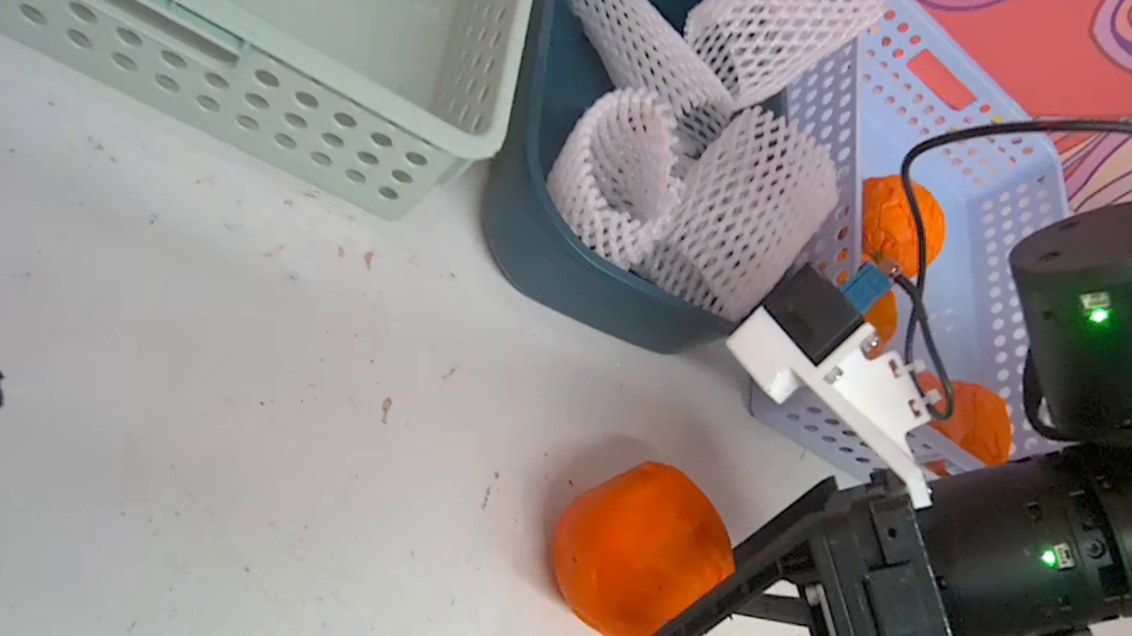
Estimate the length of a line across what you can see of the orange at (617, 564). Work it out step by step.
Physical size: about 6.8 cm
Edge pixels: (569, 603), (704, 497)
Size in pixels = sqrt((704 - 569)^2 + (603 - 497)^2) = 172 px
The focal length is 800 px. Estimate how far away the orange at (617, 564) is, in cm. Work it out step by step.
Distance from the camera = focal length * physical size / size in pixels = 800 * 6.8 / 172 = 31.6 cm
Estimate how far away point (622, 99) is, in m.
0.318
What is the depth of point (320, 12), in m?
0.373
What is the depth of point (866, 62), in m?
0.619
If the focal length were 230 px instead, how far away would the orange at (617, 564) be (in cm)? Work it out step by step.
Distance from the camera = focal length * physical size / size in pixels = 230 * 6.8 / 172 = 9.1 cm
